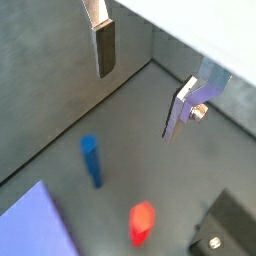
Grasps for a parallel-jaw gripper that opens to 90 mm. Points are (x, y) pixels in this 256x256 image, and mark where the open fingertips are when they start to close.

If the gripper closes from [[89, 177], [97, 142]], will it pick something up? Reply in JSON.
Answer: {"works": true}

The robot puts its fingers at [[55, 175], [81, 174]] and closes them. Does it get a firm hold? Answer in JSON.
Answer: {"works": false, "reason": "finger_hits_object"}

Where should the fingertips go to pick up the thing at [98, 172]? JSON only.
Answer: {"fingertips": [[77, 165], [106, 152]]}

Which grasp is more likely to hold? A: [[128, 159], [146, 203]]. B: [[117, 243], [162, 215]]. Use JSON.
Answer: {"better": "B", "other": "finger_hits_object"}

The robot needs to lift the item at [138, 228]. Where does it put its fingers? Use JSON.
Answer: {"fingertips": [[122, 217], [157, 235]]}

